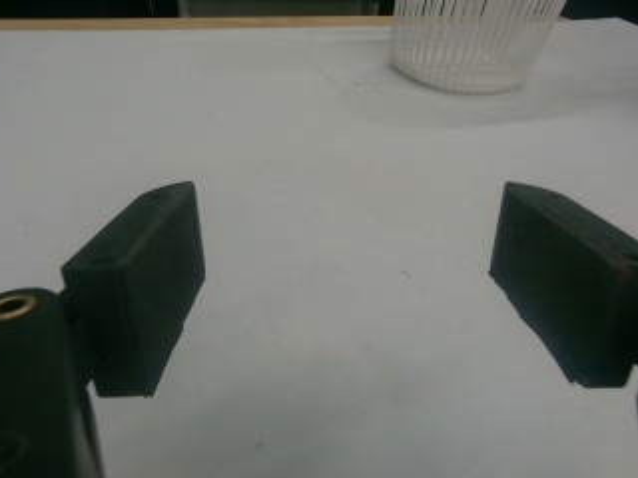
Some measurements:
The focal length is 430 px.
| distance from camera to the spot at (92,347) | 7 cm |
| foreground pick, the spot at (110,267) vs the spot at (318,32) | the spot at (110,267) |
| the spot at (431,275) depth value | 19 cm |
| range delta the spot at (218,84) minus the spot at (86,236) | 13 cm |
